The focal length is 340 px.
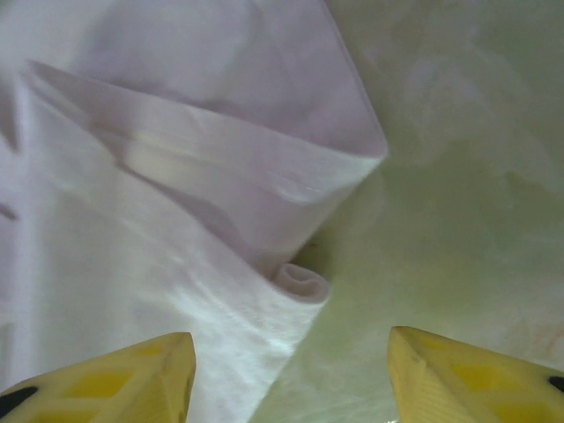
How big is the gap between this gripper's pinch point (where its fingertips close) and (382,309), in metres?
0.045

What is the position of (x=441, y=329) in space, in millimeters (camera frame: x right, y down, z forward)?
(53, 40, 116)

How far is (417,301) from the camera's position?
0.118 m

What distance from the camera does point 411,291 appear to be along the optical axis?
0.119 meters

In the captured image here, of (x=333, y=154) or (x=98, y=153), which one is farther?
(x=98, y=153)

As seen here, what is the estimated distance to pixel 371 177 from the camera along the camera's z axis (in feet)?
0.398

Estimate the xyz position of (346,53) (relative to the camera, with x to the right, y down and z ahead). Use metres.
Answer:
(0.022, -0.057, 0.122)

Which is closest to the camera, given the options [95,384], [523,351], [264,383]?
[95,384]

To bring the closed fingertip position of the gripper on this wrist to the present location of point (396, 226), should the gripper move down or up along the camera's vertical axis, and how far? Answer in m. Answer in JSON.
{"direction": "up", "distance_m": 0.032}

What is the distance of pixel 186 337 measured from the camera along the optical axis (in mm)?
88

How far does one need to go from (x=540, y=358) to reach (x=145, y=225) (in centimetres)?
15.3

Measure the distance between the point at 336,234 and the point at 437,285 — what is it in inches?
1.51

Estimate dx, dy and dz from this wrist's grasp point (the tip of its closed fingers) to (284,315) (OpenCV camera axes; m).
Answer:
(-0.002, 0.000, 0.029)

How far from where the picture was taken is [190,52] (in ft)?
0.474

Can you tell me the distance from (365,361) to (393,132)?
0.273 feet

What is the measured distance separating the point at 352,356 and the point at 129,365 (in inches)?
3.26

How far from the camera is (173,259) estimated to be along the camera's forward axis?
0.145 meters

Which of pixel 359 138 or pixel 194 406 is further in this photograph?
pixel 194 406

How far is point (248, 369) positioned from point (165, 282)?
0.051 meters

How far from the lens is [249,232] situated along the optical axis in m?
0.138

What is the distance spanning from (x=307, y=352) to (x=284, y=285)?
0.100ft

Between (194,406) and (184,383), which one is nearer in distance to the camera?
(184,383)

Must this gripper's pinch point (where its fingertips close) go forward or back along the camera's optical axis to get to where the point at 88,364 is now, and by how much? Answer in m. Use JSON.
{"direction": "back", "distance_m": 0.020}

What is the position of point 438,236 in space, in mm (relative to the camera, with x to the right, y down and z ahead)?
(52, 8, 115)

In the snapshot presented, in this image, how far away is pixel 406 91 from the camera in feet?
0.379

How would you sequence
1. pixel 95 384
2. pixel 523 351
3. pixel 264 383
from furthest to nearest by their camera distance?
1. pixel 264 383
2. pixel 523 351
3. pixel 95 384

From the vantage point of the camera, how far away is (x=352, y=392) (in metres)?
0.128
